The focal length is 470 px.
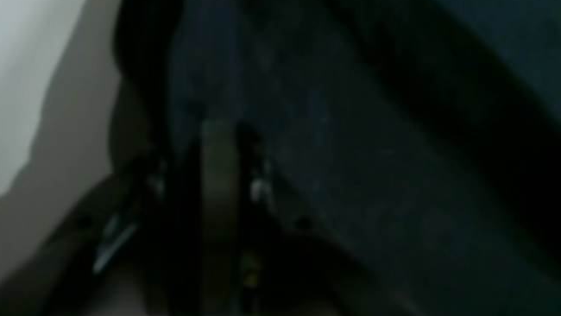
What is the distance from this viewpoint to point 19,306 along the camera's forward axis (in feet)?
0.20

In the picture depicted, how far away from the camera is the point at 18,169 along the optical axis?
106 mm

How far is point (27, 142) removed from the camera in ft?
0.35

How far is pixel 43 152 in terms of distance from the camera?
11.0 centimetres

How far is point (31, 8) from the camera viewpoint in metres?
0.11

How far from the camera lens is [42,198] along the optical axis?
109 millimetres

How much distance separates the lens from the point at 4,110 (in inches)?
4.14

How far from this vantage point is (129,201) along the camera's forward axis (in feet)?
0.28

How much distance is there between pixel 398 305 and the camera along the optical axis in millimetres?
70
